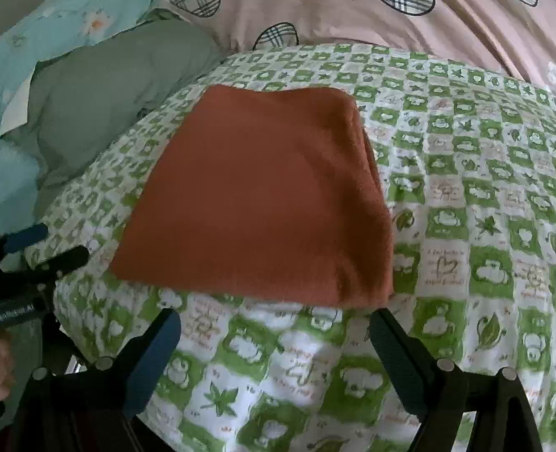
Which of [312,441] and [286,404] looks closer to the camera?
[312,441]

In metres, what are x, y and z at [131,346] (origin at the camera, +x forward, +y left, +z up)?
(0.075, 0.054, -0.043)

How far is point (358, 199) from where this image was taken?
0.182 metres

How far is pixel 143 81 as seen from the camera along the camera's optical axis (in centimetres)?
46.3

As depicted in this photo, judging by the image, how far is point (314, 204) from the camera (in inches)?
7.64

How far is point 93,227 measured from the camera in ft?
0.948

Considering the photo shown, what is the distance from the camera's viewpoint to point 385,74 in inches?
14.74

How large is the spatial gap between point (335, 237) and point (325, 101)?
189mm

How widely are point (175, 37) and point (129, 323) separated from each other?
68.2cm

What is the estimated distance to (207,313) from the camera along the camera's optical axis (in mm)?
181

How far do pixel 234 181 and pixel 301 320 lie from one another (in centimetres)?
12.7

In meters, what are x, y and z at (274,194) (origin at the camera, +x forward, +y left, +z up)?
(0.204, 0.003, 0.025)

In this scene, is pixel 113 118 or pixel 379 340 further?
pixel 113 118

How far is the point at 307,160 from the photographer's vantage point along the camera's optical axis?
0.219 m

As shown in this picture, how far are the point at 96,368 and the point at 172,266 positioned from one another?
0.126 meters

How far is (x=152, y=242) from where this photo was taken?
7.85 inches

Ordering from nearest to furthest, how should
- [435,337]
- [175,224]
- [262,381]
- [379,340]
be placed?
[379,340] → [435,337] → [262,381] → [175,224]

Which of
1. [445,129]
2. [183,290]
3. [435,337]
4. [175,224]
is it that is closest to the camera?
[435,337]

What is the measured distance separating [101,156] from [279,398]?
0.558m

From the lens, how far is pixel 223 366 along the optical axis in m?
0.156

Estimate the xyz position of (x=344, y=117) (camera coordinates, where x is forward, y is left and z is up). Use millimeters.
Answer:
(242, -69, 112)

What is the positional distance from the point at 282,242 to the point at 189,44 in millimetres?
643

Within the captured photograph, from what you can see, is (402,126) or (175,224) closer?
(175,224)
